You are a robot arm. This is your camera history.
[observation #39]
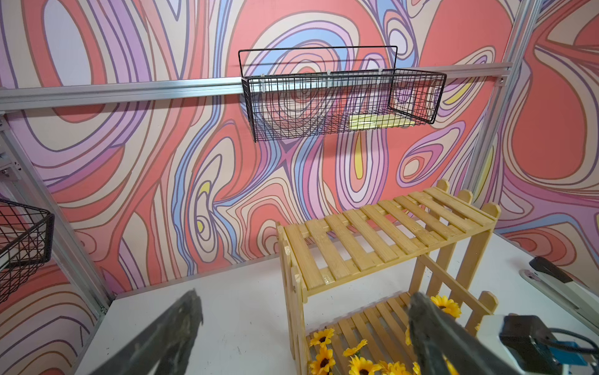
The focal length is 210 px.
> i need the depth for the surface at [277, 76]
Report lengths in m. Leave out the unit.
0.389
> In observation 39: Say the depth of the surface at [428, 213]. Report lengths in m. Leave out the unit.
0.307
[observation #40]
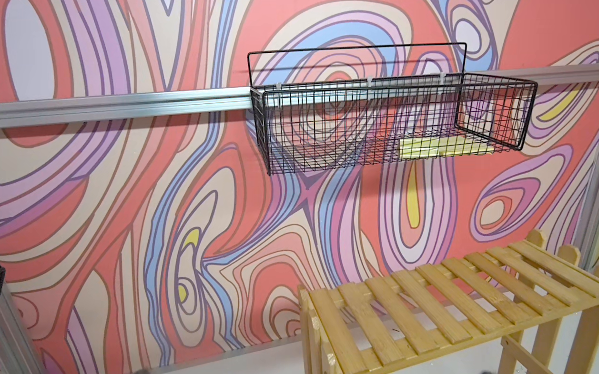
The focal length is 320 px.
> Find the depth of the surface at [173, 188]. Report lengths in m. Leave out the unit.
0.545
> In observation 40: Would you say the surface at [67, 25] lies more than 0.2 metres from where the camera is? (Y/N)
Y
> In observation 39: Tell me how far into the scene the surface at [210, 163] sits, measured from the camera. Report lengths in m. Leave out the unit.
0.515
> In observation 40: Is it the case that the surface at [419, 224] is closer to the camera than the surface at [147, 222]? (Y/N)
N
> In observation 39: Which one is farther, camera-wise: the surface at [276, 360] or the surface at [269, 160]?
surface at [269, 160]
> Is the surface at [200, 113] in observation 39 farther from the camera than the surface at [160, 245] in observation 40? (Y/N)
N
